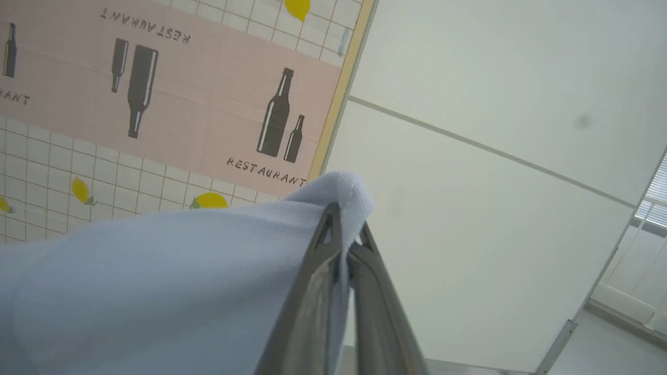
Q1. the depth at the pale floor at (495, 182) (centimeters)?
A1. 74.8 cm.

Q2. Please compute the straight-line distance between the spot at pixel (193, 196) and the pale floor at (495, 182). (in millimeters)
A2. ~811 mm

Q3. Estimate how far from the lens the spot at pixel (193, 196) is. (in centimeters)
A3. The camera is 57.4 cm from the spot at pixel (193, 196).

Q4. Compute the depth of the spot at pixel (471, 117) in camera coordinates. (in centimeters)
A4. About 66.9 cm.

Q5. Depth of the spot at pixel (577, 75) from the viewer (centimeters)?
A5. I'd estimate 67.4 cm.

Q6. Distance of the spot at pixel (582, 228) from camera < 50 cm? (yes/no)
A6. No

